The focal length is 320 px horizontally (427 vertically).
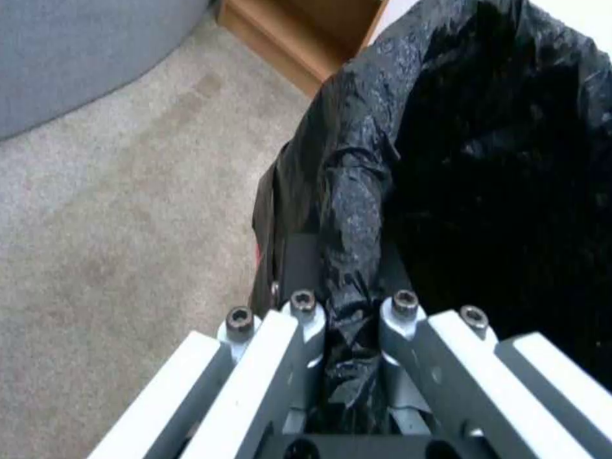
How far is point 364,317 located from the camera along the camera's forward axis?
95 mm

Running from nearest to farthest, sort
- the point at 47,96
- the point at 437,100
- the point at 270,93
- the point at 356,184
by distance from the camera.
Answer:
the point at 356,184 → the point at 437,100 → the point at 47,96 → the point at 270,93

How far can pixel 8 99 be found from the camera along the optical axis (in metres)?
0.414

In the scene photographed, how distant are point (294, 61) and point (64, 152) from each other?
606 millimetres

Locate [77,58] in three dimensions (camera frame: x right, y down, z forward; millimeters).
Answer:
(-345, -194, 475)

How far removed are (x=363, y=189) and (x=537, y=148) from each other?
0.140 meters

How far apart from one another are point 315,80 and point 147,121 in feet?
1.604

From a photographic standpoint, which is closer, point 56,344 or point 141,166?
point 56,344

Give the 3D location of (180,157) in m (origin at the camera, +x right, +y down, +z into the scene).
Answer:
(-0.230, -0.099, 0.583)

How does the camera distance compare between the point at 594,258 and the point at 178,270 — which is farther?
the point at 178,270

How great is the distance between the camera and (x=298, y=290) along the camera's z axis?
9.9 centimetres

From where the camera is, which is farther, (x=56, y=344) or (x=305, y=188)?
(x=56, y=344)

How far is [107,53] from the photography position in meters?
0.524

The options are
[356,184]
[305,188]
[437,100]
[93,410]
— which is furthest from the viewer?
[93,410]

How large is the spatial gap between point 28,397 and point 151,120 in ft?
1.280

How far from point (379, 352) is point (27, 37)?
527 millimetres

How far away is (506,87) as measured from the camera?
168 millimetres

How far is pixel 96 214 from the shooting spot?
0.453 metres

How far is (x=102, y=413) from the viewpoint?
1.137ft

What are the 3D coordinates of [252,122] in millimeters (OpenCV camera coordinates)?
(-124, -187, 743)

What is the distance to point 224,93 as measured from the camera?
75.0 cm

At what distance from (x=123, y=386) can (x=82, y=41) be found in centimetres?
38.3

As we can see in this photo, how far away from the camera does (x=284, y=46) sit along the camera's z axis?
89.0 centimetres
